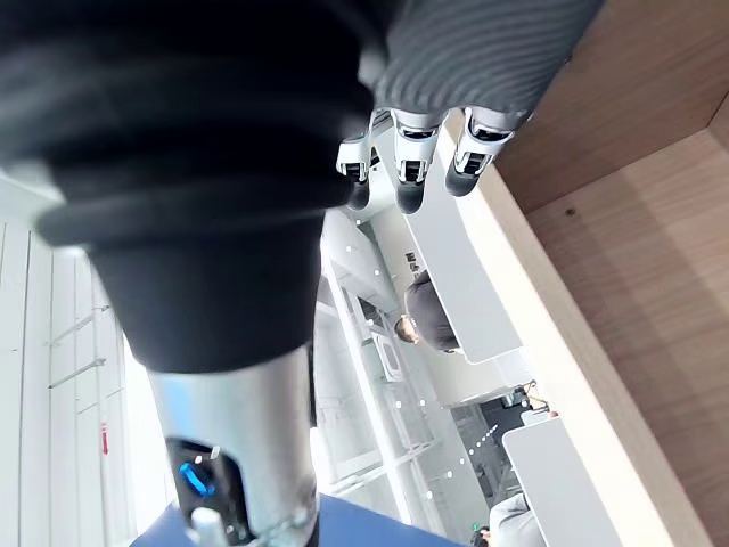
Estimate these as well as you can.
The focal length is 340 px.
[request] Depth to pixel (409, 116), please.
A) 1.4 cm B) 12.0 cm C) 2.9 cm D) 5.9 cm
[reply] B
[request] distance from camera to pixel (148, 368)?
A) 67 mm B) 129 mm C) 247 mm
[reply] A
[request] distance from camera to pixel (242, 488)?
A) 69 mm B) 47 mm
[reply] A
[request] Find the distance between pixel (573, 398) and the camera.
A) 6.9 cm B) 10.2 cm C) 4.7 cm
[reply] B
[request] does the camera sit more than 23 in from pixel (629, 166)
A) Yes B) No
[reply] B
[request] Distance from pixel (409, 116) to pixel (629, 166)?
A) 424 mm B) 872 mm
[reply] A
